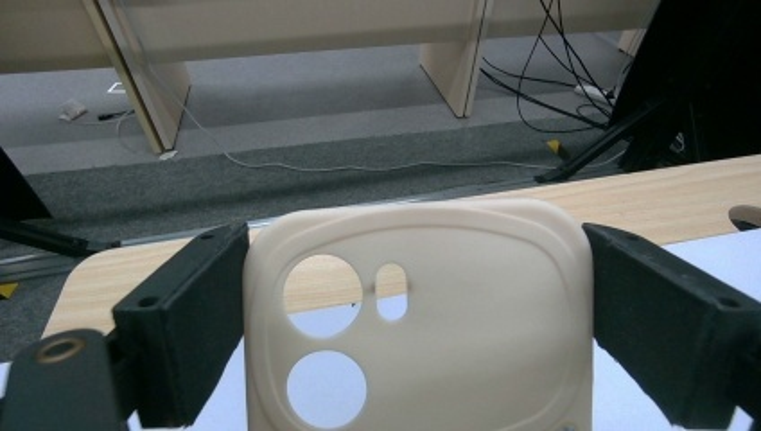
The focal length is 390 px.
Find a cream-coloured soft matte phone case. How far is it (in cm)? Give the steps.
Pixel: (476, 365)
Opposite edges: (244, 315), (591, 315)
Span in pixels = 591 − 244 = 347 px
True span ≈ 7.9 cm
Distance from the camera = focal length × true span / span in pixels = 390 × 7.9 / 347 = 8.9 cm
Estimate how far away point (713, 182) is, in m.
0.369
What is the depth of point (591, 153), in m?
1.273
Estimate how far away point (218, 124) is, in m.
1.627
